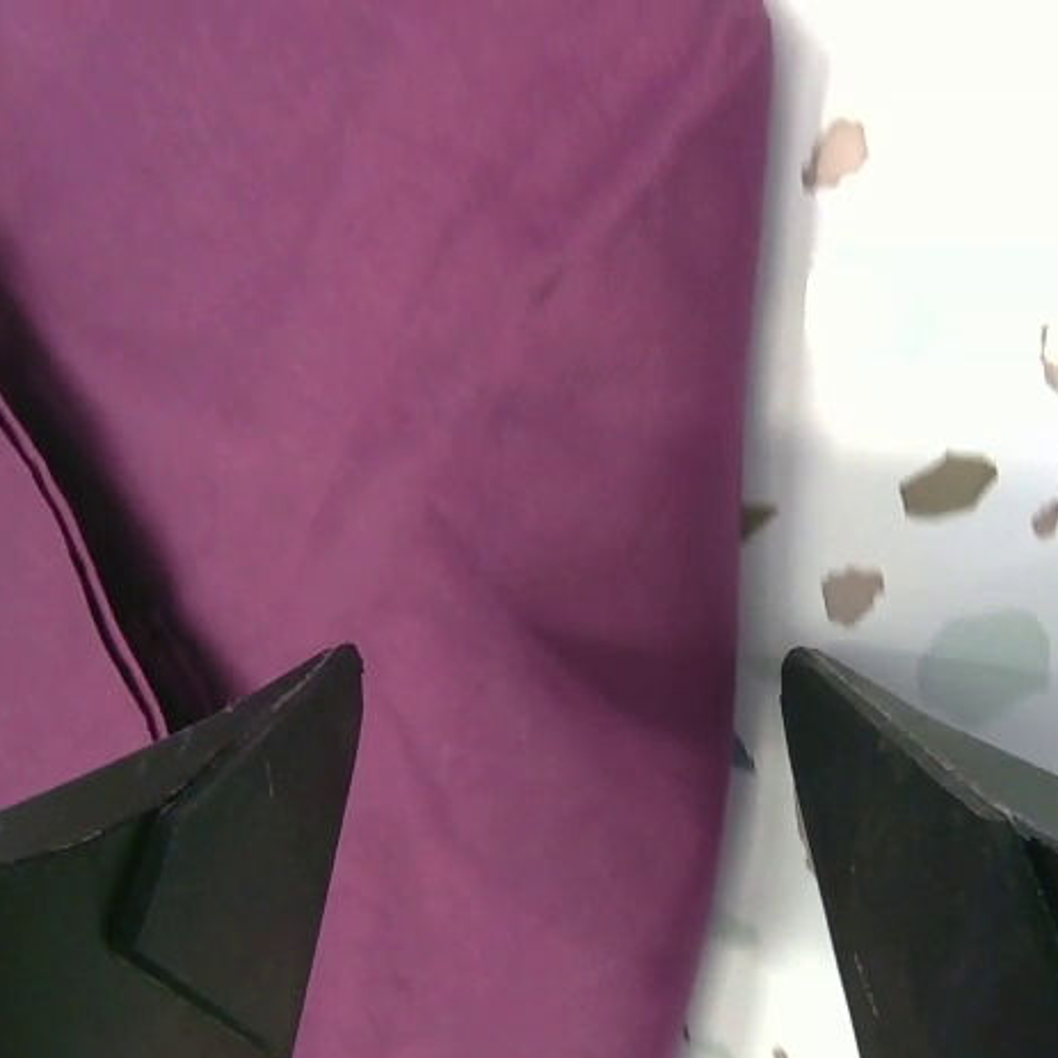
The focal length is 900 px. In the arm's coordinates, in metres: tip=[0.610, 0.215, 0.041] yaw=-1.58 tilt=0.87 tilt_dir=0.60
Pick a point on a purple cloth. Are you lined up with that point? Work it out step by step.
Purple cloth: pixel (300, 330)
Going straight down, the gripper lands at: (612, 652)
Gap right in the picture ≈ -0.087 m
Gap up in the picture ≈ 0.059 m
Picture right, in the arm's axes = (cos(yaw), sin(yaw)) = (cos(-1.58), sin(-1.58)) = (-0.009, -1.000)
Picture up, in the arm's axes = (-sin(yaw), cos(yaw)) = (1.000, -0.009)
Move = gap right × picture right + gap up × picture up = -0.087 × (-0.009, -1.000) + 0.059 × (1.000, -0.009) = (0.060, 0.086) m
New position = tip + move = (0.610, 0.215) + (0.060, 0.086) = (0.670, 0.301) m
Distance to move = √(0.060² + 0.086²) = 0.105 m
Lined up (within 0.02 m)? 0.105 ≥ 0.02, so no
